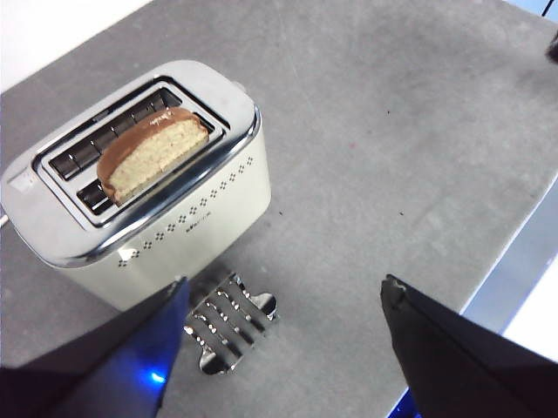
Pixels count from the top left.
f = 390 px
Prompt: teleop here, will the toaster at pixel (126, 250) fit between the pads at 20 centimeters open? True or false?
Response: False.

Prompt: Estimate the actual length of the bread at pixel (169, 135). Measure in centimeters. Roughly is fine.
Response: 10 centimeters.

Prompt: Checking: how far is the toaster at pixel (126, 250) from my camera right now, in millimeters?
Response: 361 millimeters.

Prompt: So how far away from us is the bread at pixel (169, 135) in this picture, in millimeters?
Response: 345 millimeters.

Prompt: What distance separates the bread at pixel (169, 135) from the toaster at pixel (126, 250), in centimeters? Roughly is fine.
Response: 11 centimeters.

